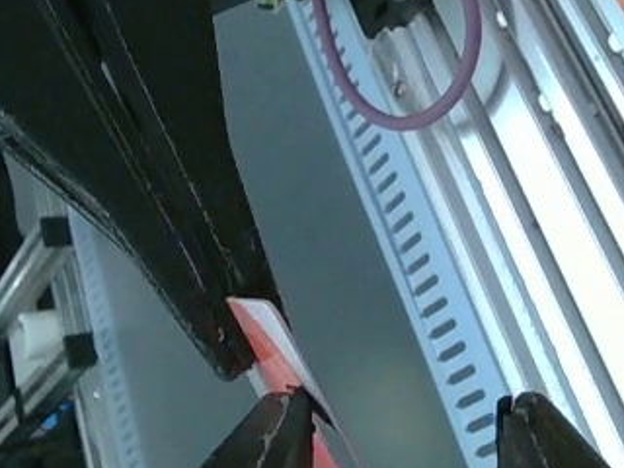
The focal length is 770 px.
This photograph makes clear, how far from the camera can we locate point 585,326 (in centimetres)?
29.5

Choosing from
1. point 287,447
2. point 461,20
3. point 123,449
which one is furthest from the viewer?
point 123,449

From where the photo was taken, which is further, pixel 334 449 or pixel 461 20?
pixel 461 20

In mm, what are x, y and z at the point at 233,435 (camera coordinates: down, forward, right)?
(21, 83, -8)

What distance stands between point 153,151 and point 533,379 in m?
0.240

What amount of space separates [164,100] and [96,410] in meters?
0.638

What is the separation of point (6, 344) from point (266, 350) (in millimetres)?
848

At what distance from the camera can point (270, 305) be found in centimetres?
12.0

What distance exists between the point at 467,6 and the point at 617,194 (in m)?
0.101

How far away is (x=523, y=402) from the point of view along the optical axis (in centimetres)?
8.8

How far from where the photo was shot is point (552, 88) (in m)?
0.298

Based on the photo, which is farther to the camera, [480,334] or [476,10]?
[480,334]

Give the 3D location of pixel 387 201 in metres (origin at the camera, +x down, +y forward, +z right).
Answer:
(-0.016, 0.380, 0.038)

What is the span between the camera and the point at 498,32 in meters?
0.318

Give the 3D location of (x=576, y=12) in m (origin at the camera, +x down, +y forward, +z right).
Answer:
(-0.088, 0.289, 0.105)

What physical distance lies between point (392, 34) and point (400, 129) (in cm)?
5.5

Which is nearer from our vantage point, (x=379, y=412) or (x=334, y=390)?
(x=379, y=412)

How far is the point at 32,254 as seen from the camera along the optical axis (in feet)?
2.446

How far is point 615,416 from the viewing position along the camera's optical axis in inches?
11.31

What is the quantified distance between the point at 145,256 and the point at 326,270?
311 mm

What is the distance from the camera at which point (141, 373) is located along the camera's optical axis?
0.627 m

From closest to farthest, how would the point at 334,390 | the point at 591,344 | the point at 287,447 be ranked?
the point at 287,447, the point at 591,344, the point at 334,390

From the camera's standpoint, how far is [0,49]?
0.107 m
